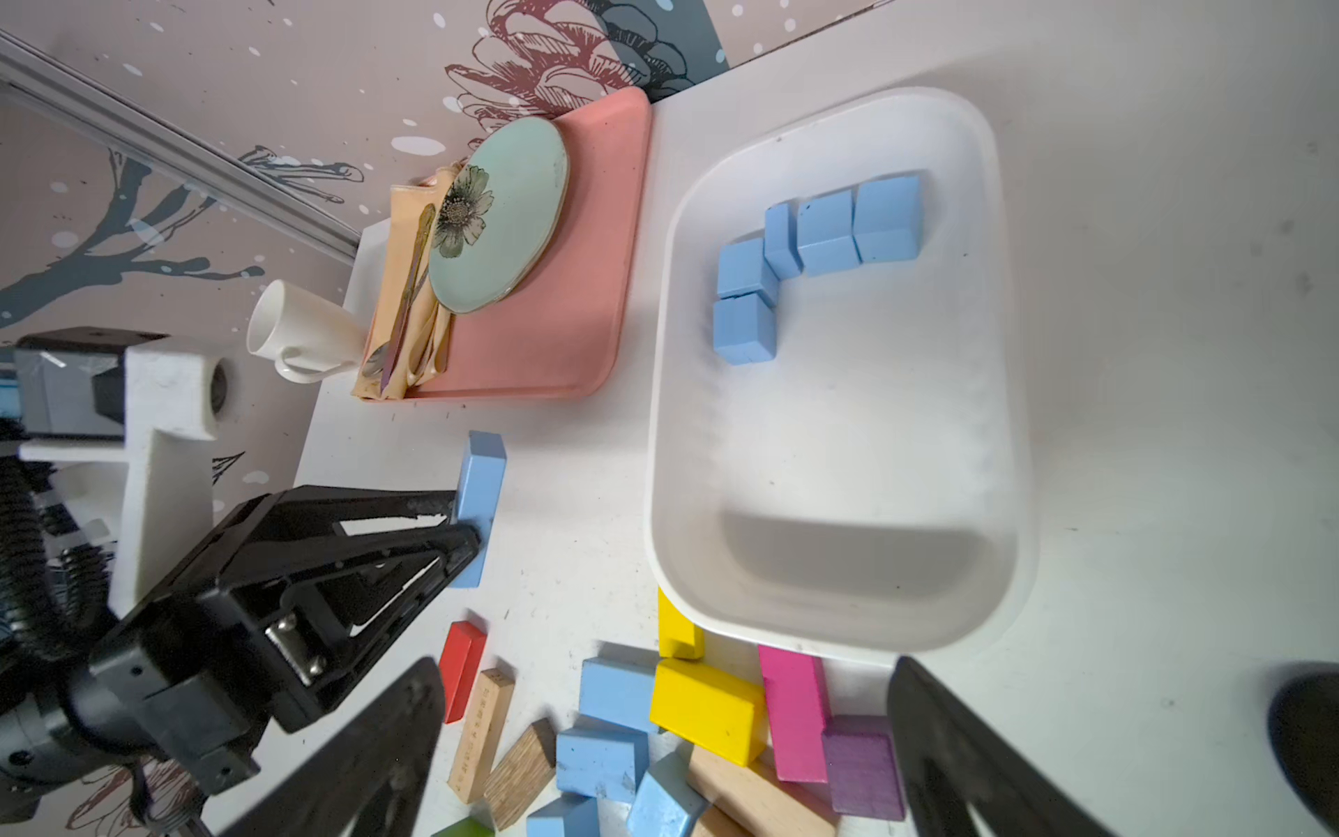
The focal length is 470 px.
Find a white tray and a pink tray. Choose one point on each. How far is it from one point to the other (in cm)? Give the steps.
White tray: pixel (839, 498), depth ≈ 25.8 cm
Pink tray: pixel (537, 347), depth ≈ 41.6 cm
Offset in the image plane ≈ 23.0 cm
Depth offset = 41.6 - 25.8 = 15.8 cm
Straight-line distance = sqrt(offset in the image plane^2 + depth offset^2) = sqrt(23.0^2 + 15.8^2) = 27.9 cm
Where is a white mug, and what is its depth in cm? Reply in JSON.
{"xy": [304, 333], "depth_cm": 51.0}
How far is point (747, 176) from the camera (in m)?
0.281
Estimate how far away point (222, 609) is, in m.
0.159
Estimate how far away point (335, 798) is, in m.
0.065
